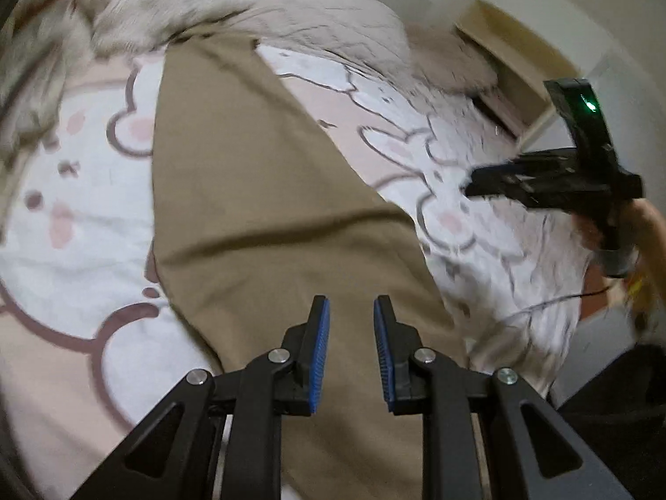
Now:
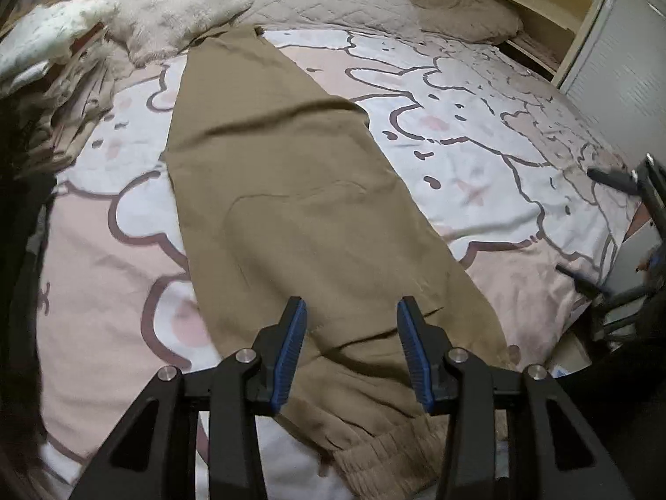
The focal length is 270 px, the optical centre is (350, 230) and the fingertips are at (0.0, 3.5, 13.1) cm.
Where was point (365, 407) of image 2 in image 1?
out of view
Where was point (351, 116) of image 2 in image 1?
[406, 233]
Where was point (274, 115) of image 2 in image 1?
[322, 225]
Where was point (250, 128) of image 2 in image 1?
[290, 242]
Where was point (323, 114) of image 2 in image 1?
[376, 227]
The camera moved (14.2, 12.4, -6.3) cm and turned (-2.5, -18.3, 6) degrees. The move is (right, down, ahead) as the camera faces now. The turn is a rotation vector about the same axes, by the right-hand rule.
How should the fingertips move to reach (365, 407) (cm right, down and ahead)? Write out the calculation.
Match in image 1: out of view, so can't triangulate
Estimated depth ≈ 15.6 cm
Right of the camera ≈ 1.0 cm
Down from the camera ≈ 12.1 cm
From the fingertips = (right, down, depth) - fingertips = (1.0, 12.1, 15.6) - (0.0, 3.5, 13.1) = (1.0, 8.6, 2.5) cm
If I closed now, would that point be between the fingertips? no
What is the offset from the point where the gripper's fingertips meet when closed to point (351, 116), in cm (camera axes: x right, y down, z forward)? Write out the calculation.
Match in image 1: (406, 233)
Lens distortion: small
With the camera's turn undone = (406, 233) rotated by (2.5, 18.3, -6) degrees = (505, 209)
Shift in x = 505 - 351 = 154 px
Pixels from centre = 505 - 350 = 155 px
Depth = (focal length × move right - pixels from centre × move ahead) / shift = (270 × 14.2 - 155 × (-6.3)) / 154 = (3834 - (-976.5)) / 154 = 4810.5 / 154 = 31.2 cm
Right of the camera ≈ 0.2 cm
Down from the camera ≈ -14.1 cm
From the fingertips = (right, down, depth) - fingertips = (0.2, -14.1, 31.2) - (0.0, 3.5, 13.1) = (0.2, -17.6, 18.1) cm
If I closed now, would that point be between the fingertips? no
